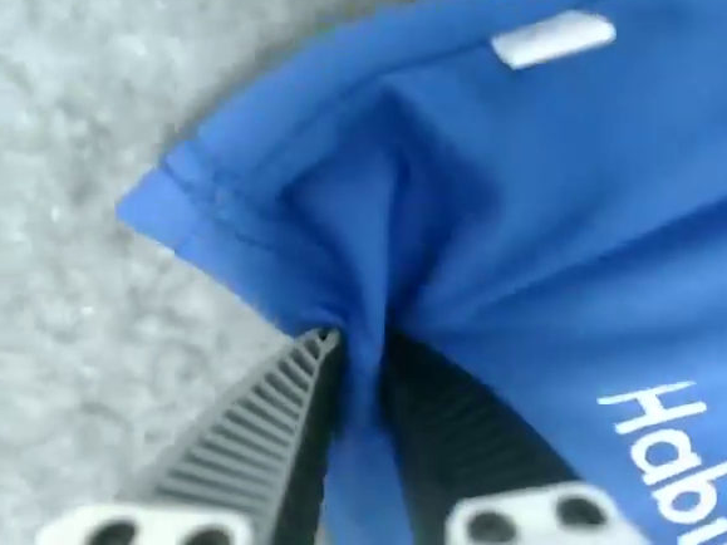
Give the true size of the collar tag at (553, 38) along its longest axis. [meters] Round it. That's around 0.02 meters.
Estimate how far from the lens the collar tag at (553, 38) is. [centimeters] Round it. Roughly 12 centimeters from the viewpoint.
